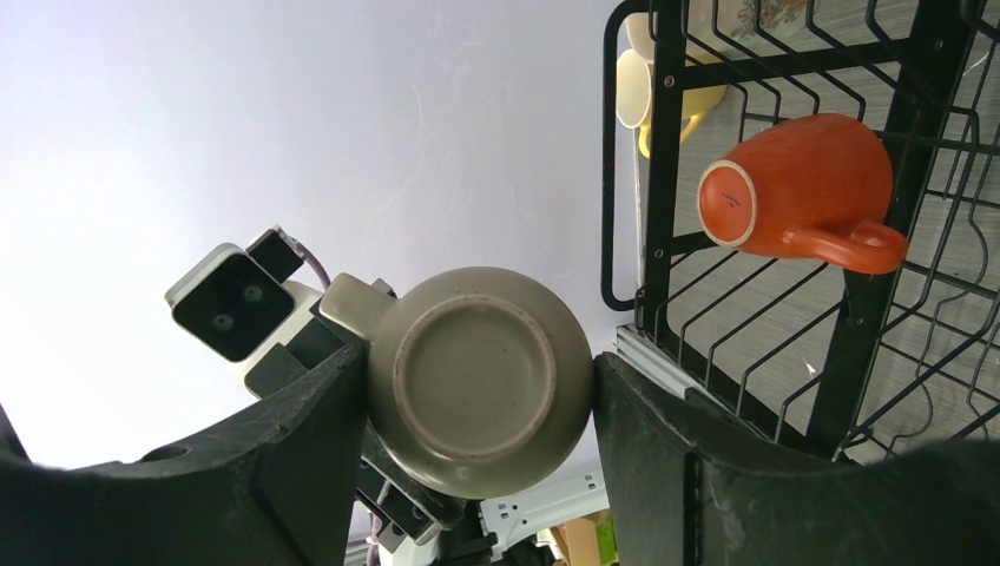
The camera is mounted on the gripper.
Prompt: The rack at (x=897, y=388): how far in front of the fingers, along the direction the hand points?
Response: ~11.6 centimetres

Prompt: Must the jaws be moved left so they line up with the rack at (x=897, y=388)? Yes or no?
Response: no

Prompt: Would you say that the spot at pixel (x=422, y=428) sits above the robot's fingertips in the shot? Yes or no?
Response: no

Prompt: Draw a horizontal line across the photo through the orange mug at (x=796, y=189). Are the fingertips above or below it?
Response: below

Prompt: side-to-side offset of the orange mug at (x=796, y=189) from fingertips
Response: right 12.3 centimetres

